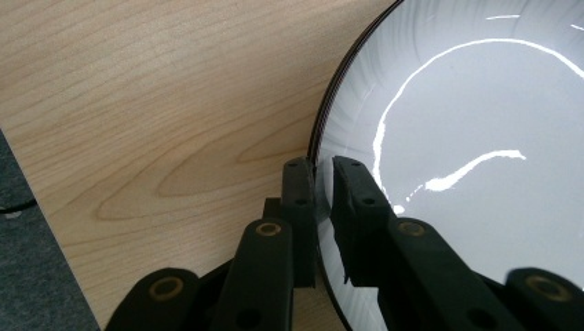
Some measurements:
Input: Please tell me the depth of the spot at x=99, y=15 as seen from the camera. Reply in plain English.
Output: Around 5.1 inches.
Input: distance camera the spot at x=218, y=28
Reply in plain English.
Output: 5.4 inches, roughly.
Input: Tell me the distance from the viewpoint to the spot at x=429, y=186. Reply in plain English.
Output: 5.3 inches, roughly.
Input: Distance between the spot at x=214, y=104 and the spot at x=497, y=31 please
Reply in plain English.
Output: Roughly 4.8 inches in a straight line.
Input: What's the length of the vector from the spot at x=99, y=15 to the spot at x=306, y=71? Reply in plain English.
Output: About 3.7 inches, straight-line.
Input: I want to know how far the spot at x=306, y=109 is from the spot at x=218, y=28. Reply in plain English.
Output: approx 2.2 inches
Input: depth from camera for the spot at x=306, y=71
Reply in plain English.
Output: The depth is 5.7 inches.
